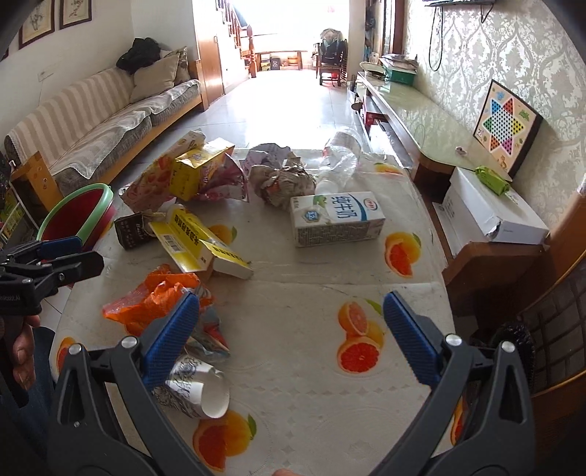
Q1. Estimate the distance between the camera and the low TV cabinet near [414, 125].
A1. About 67.9 centimeters from the camera.

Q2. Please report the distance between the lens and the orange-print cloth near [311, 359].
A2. 18.4 centimeters, roughly.

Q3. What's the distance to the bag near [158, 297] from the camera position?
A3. About 17.1 centimeters.

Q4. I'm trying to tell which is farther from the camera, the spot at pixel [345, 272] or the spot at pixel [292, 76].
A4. The spot at pixel [292, 76] is the more distant one.

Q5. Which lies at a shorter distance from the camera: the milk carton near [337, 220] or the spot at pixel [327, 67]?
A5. the milk carton near [337, 220]

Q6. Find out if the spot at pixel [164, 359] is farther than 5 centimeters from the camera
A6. Yes

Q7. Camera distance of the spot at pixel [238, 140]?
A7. Approximately 146.2 centimeters.

